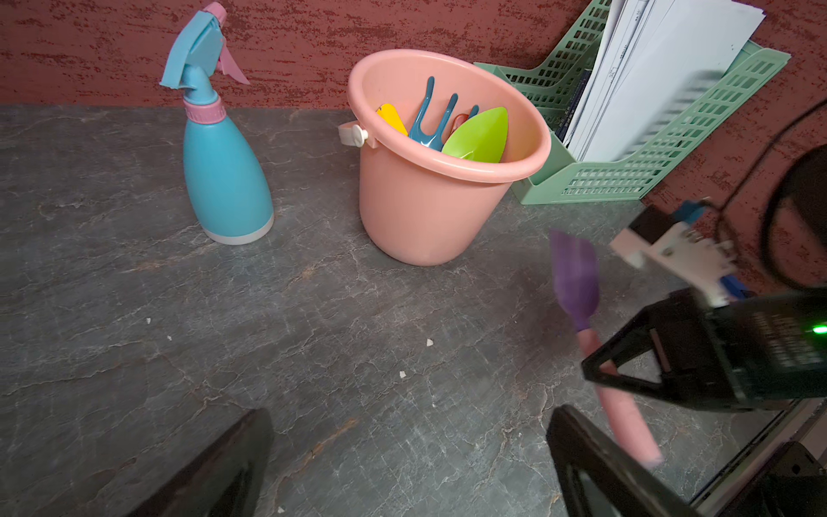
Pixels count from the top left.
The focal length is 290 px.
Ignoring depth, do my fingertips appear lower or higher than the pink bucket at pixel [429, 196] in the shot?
In the shot, the fingertips appear lower than the pink bucket at pixel [429, 196].
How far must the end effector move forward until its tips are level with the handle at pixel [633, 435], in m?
Roughly 0.083 m ahead of the tips.
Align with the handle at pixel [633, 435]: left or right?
Confirmed: right.
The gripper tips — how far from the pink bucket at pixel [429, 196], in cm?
Around 21.5 cm to the pink bucket at pixel [429, 196].
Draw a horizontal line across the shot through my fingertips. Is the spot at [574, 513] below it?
Yes.
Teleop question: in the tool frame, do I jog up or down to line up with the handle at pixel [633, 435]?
In gripper coordinates, pointing straight at the handle at pixel [633, 435] requires the gripper to move down.
